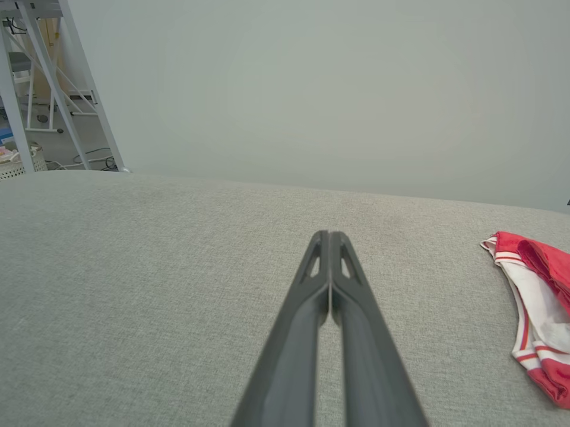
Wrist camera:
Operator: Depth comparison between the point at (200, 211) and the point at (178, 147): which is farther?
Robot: the point at (178, 147)
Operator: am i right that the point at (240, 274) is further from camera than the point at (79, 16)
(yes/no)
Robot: no
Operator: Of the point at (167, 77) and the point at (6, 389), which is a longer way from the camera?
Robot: the point at (167, 77)
